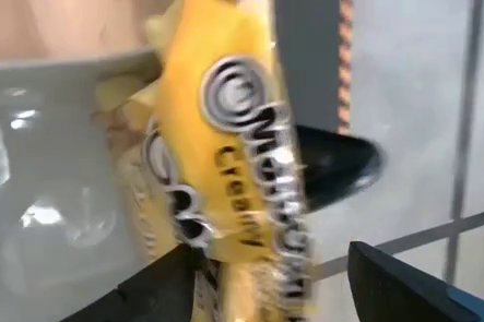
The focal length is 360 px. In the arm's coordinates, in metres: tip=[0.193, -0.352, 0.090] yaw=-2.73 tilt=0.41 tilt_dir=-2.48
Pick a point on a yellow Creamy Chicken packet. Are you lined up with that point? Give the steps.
Yellow Creamy Chicken packet: at (242, 164)
Spot straight below the gripper: (277, 257)
Offset right in the picture ≈ -0.019 m
Offset up in the picture ≈ 0.032 m
Picture right, in the arm's axes = (cos(yaw), sin(yaw)) = (cos(-2.73), sin(-2.73)) = (-0.916, -0.400)
Picture up, in the arm's axes = (-sin(yaw), cos(yaw)) = (0.400, -0.916)
Move = offset right · picture right + offset up · picture up = -0.019 · (-0.916, -0.400) + 0.032 · (0.400, -0.916) = (0.030, -0.022) m
New position = tip + move = (0.193, -0.352) + (0.030, -0.022) = (0.223, -0.374) m
Length of the move = √(0.030² + (-0.022)²) = 0.037 m
Lined up (within 0.02 m)? 0.037 ≥ 0.02, so no
